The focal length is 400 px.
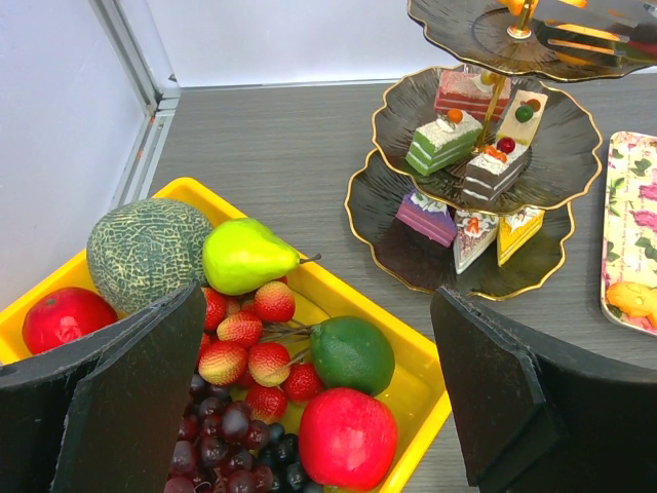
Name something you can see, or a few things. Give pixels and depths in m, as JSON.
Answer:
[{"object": "three-tier stand", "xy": [390, 258], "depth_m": 0.428}]

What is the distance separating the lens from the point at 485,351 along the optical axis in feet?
0.338

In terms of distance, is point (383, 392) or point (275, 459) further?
point (383, 392)

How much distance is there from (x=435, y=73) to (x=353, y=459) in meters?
0.363

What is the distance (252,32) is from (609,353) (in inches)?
24.50

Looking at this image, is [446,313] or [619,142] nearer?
[446,313]

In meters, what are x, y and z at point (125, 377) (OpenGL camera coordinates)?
(-0.045, -0.028, -0.088)

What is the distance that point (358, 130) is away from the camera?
22.83 inches

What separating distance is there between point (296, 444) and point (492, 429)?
0.873 ft

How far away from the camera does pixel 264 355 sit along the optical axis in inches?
13.39

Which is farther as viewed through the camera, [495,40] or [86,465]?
[495,40]

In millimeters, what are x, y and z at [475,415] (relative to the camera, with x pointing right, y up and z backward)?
(40, -45, -109)

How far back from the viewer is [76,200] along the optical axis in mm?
503

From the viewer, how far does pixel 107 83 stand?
0.569 metres

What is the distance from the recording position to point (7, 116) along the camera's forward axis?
0.402m

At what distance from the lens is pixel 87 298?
0.379 metres

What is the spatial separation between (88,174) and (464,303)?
1.811 feet

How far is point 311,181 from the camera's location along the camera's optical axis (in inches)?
20.84
